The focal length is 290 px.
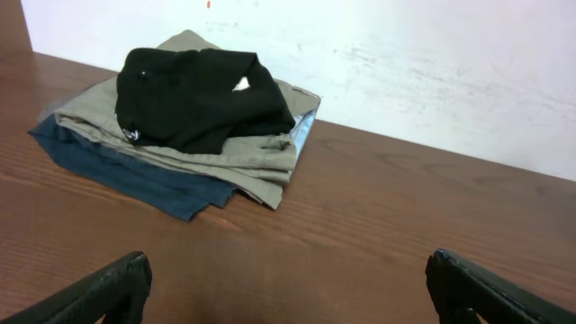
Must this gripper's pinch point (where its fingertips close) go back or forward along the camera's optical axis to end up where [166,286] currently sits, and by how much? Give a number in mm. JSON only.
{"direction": "forward", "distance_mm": 152}

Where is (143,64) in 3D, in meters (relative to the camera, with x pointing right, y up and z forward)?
(-0.180, 0.121, 0.357)

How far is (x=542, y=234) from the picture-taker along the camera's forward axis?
440 millimetres

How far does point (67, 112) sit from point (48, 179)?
0.254 feet

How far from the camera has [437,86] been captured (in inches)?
21.58

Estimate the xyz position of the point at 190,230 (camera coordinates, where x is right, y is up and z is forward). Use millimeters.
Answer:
(-103, -71, 302)

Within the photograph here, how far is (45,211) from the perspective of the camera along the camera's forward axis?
0.282 m

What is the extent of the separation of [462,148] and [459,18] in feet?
0.848

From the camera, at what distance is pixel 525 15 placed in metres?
0.477

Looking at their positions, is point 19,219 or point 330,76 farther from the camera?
point 330,76

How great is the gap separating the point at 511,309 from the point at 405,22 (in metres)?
0.532

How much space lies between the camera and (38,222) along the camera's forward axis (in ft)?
0.885

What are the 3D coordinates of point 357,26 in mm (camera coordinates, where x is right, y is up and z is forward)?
(117, 236, 504)

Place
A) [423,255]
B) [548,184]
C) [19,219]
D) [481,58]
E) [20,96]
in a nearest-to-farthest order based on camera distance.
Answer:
[19,219] < [423,255] < [20,96] < [481,58] < [548,184]

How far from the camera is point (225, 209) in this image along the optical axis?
0.339 metres

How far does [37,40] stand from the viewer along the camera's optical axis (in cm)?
56.7

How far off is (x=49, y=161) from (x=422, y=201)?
1.641 ft

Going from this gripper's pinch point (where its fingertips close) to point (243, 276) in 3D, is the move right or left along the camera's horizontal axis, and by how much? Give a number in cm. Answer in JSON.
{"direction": "left", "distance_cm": 4.2}

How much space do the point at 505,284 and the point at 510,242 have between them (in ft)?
1.413

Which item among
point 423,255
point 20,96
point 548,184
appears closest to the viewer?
point 423,255

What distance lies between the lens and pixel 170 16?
1.711 ft

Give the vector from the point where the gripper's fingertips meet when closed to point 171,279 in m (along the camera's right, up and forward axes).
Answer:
(-0.103, -0.068, 0.159)

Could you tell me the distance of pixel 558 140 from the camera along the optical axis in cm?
58.7

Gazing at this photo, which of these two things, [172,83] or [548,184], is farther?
[548,184]

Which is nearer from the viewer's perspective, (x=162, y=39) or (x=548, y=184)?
(x=162, y=39)

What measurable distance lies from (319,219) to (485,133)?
0.447 metres

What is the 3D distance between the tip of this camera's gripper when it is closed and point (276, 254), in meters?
0.216
